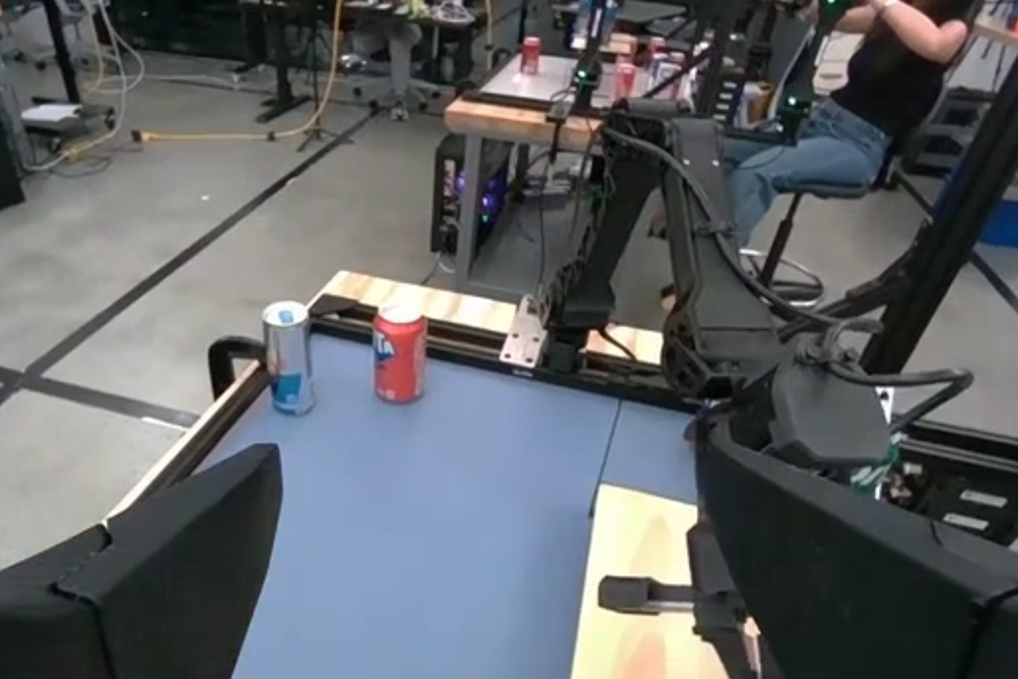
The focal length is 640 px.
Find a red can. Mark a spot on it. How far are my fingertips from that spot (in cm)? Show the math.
Where the fingertips would meet: pixel (493, 472), depth ~ 11.0 cm
Red can: pixel (399, 321), depth ~ 77.7 cm
Ahead = object depth - fingertip depth = 77.7 - 11.0 = 66.7 cm
Right of the fingertips ~ -5.2 cm
Down from the fingertips ~ -6.6 cm
Distance = sqrt(ahead**2 + right**2 + down**2) = sqrt(66.7**2 + (-5.2)**2 + (-6.6)**2) = 67.2 cm
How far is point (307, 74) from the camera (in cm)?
506.0
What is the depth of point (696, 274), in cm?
48.2
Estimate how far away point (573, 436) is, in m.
0.801
